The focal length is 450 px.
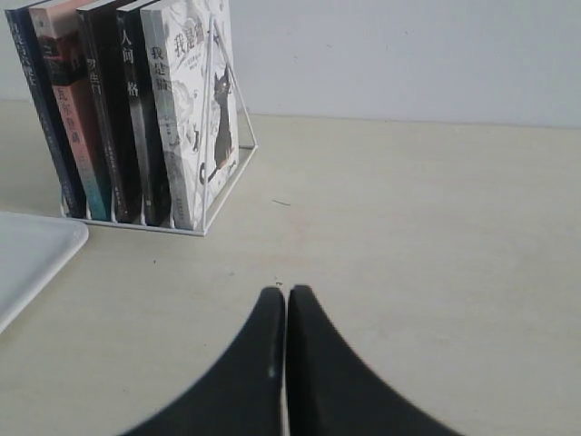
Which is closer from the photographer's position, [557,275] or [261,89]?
[557,275]

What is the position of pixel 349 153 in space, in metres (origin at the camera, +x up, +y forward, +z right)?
(0.059, 0.584, 0.079)

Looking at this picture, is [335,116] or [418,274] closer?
[418,274]

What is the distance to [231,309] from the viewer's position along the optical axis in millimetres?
366

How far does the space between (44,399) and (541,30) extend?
63.9 centimetres

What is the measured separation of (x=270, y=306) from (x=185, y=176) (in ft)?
1.08

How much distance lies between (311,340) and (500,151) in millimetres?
563

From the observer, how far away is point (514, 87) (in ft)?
1.97

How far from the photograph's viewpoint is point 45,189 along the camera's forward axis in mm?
531

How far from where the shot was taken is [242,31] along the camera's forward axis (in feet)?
2.08

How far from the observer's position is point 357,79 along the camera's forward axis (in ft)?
2.09

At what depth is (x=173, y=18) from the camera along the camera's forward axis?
1.153ft

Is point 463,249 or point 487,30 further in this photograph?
point 487,30

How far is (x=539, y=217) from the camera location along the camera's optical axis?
1.499 feet

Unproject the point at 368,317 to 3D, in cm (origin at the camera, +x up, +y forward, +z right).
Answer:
(-9.3, 35.4, 6.2)

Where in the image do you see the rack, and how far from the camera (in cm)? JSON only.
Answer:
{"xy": [223, 196], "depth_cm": 50.6}

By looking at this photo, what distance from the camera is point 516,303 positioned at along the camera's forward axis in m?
0.36

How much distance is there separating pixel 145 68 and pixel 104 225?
0.596 ft
